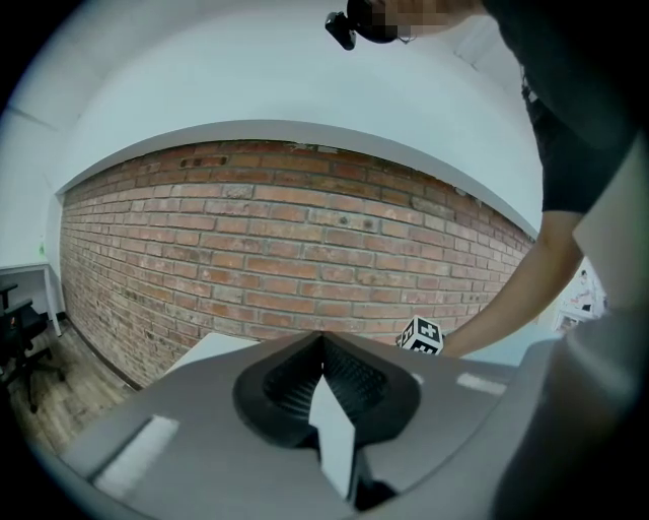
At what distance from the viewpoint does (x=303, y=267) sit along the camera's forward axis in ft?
1.543

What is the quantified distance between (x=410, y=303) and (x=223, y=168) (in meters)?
0.820

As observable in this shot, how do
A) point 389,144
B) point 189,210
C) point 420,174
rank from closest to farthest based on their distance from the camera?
1. point 389,144
2. point 189,210
3. point 420,174

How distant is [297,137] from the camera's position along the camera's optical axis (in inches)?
14.91

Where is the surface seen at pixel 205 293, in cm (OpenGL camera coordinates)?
(-40.5, -11.6, -44.3)

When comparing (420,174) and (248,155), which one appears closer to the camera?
(248,155)

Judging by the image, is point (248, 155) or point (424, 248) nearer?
point (248, 155)

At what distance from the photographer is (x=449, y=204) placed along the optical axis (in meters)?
0.507

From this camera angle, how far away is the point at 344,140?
37.3 cm

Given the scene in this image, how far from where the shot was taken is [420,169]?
430 mm

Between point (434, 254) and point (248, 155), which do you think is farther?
point (434, 254)

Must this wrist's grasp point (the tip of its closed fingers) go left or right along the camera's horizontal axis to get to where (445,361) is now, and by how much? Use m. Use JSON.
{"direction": "right", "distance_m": 0.048}

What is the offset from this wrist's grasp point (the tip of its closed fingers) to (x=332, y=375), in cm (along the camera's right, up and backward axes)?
(-0.2, -2.8, 1.8)

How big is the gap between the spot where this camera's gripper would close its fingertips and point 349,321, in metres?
0.423

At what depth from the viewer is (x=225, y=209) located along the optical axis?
0.436 m

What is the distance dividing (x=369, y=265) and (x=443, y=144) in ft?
1.569

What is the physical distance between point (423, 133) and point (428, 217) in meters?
0.294

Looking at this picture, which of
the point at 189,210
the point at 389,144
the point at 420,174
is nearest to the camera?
the point at 389,144

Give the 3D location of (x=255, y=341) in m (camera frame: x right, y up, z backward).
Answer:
(-0.237, -0.285, -0.466)

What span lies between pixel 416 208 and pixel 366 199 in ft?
0.647

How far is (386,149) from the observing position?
37.8cm

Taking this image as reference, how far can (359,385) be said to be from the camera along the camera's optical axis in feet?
0.215

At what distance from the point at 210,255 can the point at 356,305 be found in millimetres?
514

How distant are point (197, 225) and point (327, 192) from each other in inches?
17.77

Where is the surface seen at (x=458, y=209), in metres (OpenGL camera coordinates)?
(0.580, 0.213, -0.514)

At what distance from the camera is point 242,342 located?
0.444 meters

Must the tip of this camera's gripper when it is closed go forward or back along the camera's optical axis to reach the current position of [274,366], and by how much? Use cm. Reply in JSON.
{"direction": "back", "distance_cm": 5.2}
